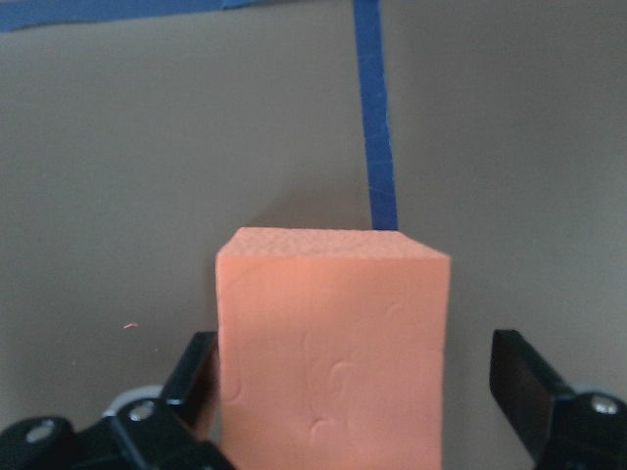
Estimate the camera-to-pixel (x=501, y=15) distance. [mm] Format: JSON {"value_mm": 169}
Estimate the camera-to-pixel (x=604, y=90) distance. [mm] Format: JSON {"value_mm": 175}
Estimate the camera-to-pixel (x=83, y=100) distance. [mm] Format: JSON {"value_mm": 162}
